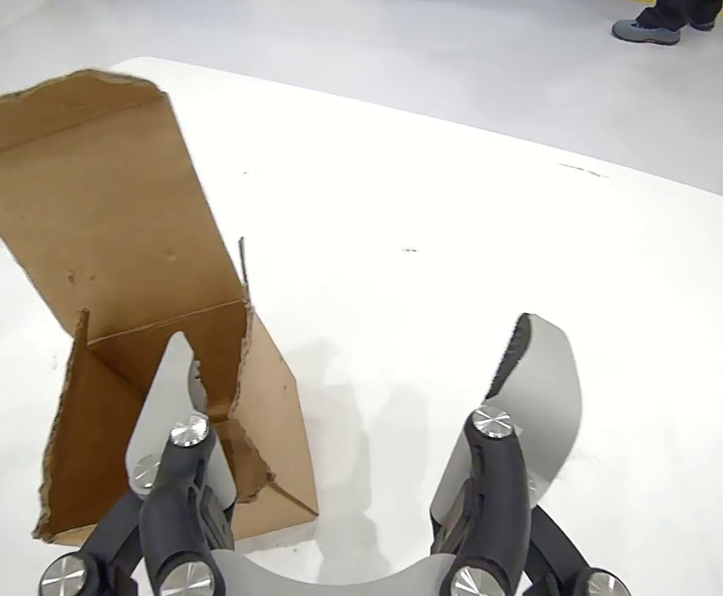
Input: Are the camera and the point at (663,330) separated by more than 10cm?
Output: yes
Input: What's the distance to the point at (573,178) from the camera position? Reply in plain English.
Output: I'd estimate 30.0cm.
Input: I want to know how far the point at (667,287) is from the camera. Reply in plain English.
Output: I'd say 23.7cm.
